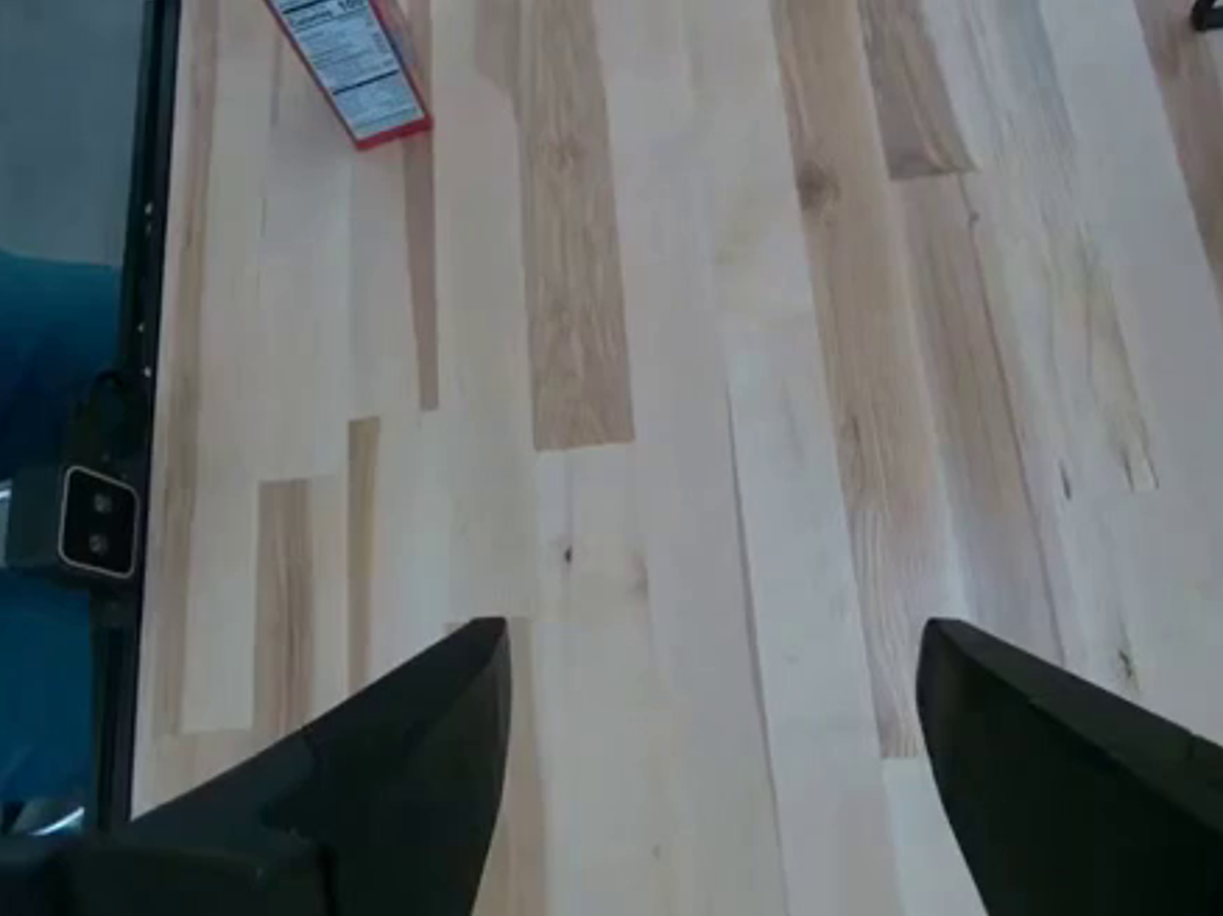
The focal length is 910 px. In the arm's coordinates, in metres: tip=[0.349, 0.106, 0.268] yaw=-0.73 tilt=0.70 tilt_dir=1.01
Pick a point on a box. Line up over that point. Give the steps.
Box: at (361, 37)
Spot straight below the gripper: (755, 766)
Error right in the image ≈ -0.161 m
Error up in the image ≈ 0.306 m
Image right, in the arm's axes = (cos(yaw), sin(yaw)) = (cos(-0.73), sin(-0.73)) = (0.745, -0.667)
Image up, in the arm's axes = (-sin(yaw), cos(yaw)) = (0.667, 0.745)
Move = error right × image right + error up × image up = -0.161 × (0.745, -0.667) + 0.306 × (0.667, 0.745) = (0.084, 0.335) m
Goal = tip + move = (0.349, 0.106) + (0.084, 0.335) = (0.433, 0.441) m
Length of the move = √(0.084² + 0.335²) = 0.345 m
Lined up before moving (within 0.02 m)? 0.345 ≥ 0.02, so no
